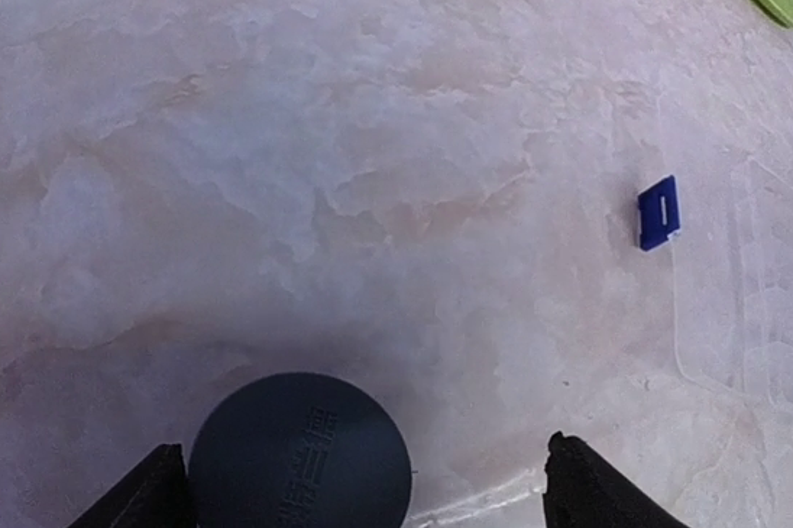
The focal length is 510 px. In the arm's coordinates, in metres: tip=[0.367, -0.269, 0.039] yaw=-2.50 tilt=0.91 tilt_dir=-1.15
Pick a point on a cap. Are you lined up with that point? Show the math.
Cap: pixel (300, 463)
Spot straight below the gripper: (354, 467)
Gap right in the picture ~ -0.012 m
Gap up in the picture ~ 0.001 m
Picture right, in the arm's axes = (cos(yaw), sin(yaw)) = (cos(-2.50), sin(-2.50)) = (-0.801, -0.598)
Picture up, in the arm's axes = (-sin(yaw), cos(yaw)) = (0.598, -0.801)
Move = gap right * picture right + gap up * picture up = -0.012 * (-0.801, -0.598) + 0.001 * (0.598, -0.801) = (0.010, 0.006) m
New position = tip + move = (0.367, -0.269) + (0.010, 0.006) = (0.377, -0.263) m
Distance to move = sqrt(0.010**2 + 0.006**2) = 0.012 m
Lined up (within 0.02 m)? 0.012 < 0.02, so yes
